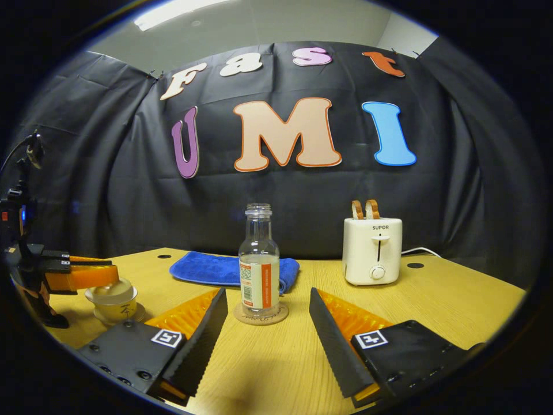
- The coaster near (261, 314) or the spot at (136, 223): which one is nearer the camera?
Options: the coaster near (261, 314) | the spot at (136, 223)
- the coaster near (261, 314)
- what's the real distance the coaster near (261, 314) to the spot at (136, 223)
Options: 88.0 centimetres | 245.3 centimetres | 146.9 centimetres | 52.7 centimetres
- 88.0 centimetres
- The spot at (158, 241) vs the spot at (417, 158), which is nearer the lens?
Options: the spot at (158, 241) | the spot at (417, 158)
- the spot at (417, 158)
